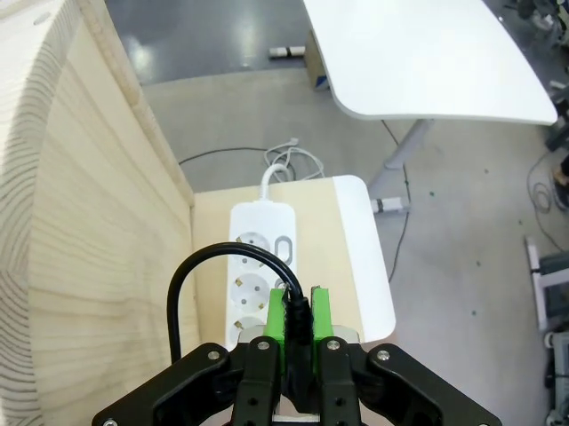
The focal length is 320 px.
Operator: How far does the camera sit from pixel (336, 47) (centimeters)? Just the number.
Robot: 53.2
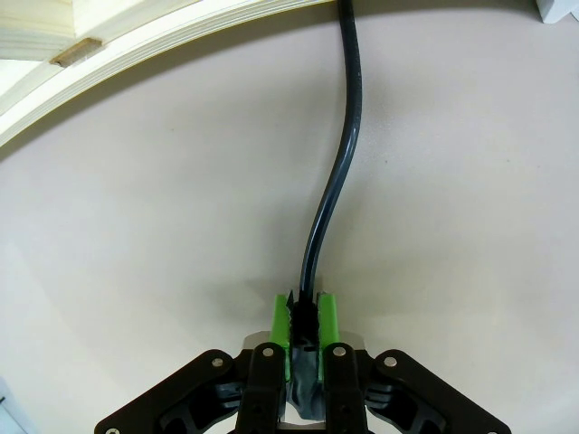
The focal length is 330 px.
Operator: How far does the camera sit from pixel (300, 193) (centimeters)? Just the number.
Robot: 15.2
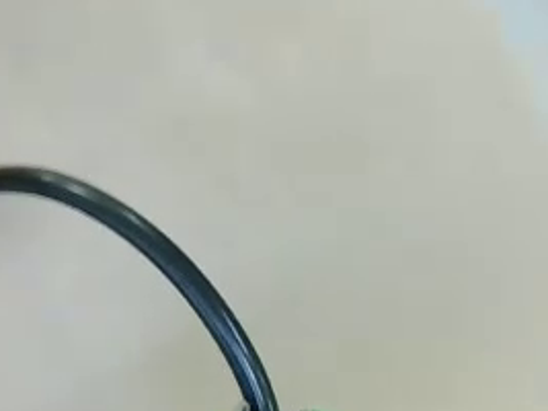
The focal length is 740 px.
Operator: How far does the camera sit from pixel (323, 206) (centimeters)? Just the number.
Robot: 35.2
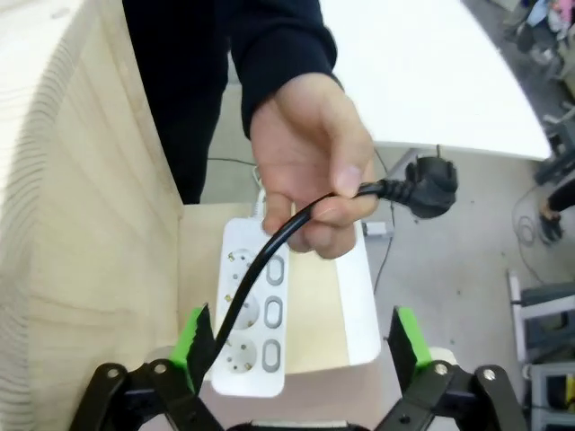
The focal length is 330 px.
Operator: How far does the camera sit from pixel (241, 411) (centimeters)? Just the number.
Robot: 34.3
